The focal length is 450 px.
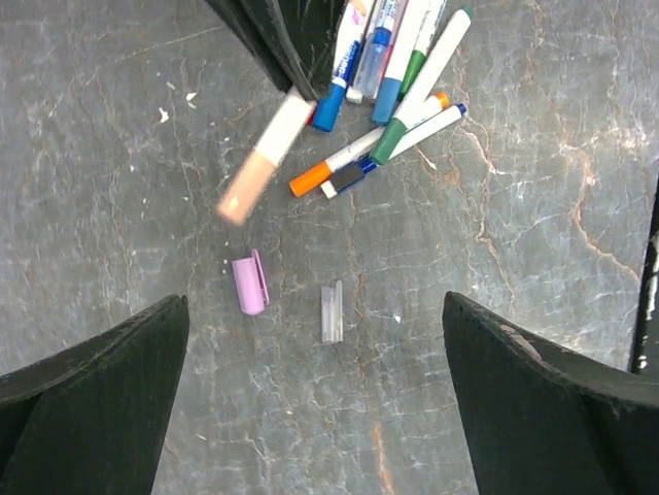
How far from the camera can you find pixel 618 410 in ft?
0.21

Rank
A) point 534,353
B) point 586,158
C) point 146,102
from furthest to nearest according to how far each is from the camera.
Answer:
point 146,102 > point 586,158 > point 534,353

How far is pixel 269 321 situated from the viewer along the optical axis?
12.91 inches

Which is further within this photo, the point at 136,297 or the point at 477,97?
the point at 136,297

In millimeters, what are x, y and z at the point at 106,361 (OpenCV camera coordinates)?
(-46, 23, 90)

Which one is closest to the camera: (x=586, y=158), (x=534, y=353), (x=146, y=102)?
(x=534, y=353)

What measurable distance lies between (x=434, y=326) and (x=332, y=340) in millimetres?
73

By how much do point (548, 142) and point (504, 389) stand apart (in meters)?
0.26

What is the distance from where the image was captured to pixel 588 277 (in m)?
0.31

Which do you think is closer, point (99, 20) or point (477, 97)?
point (477, 97)

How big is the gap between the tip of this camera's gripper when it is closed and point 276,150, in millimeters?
73

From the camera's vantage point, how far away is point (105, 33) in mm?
329

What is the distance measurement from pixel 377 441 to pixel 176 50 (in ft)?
1.06

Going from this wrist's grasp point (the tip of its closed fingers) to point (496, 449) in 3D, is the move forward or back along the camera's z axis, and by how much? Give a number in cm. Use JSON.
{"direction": "back", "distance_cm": 4.5}

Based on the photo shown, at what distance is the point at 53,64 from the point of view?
0.33 m

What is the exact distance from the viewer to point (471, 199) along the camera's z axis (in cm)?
31.2

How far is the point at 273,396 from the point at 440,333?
0.13 m

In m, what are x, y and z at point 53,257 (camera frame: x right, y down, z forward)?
(-0.216, 0.008, 0.340)

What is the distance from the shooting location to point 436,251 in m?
0.32

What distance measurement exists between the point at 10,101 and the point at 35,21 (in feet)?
0.21

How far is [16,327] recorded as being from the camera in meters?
0.34

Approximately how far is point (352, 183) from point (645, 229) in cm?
20.0

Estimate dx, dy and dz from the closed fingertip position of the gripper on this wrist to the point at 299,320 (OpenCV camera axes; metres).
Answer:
(-0.017, 0.034, 0.177)

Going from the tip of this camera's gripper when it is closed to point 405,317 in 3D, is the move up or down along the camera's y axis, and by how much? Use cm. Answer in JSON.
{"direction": "down", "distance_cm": 3.1}

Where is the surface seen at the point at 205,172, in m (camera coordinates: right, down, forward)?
(-0.092, -0.055, 0.327)

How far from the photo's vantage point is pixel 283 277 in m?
0.33

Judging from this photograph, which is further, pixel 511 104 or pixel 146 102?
pixel 146 102
